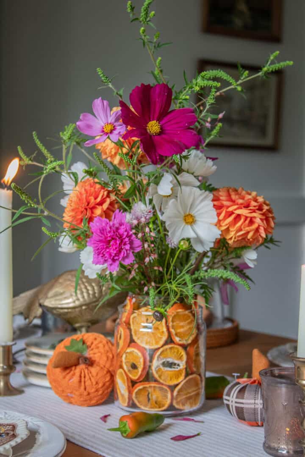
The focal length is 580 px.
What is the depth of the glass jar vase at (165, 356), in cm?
80.0
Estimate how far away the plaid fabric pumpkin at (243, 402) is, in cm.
77.9
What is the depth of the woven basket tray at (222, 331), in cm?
126.2
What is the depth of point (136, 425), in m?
0.741
